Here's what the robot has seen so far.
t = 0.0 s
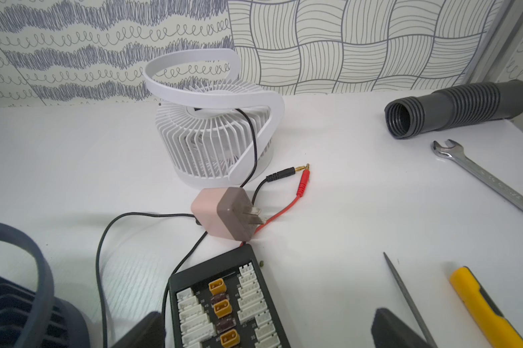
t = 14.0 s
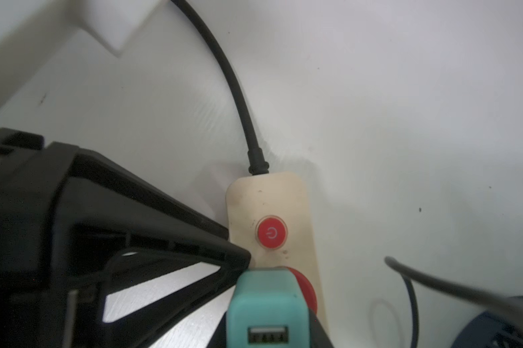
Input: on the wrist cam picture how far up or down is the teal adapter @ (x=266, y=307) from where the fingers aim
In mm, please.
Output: up 25 mm
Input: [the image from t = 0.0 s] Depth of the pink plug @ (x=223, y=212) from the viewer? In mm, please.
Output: approx. 172 mm
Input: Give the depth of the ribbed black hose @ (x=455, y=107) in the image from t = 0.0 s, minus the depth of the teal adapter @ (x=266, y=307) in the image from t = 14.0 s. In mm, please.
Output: 201 mm
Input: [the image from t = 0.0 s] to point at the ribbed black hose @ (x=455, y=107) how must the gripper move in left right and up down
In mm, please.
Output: right 228 mm, then up 56 mm
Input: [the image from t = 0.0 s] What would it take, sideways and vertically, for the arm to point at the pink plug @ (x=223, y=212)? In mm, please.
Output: left 35 mm, then up 1 mm
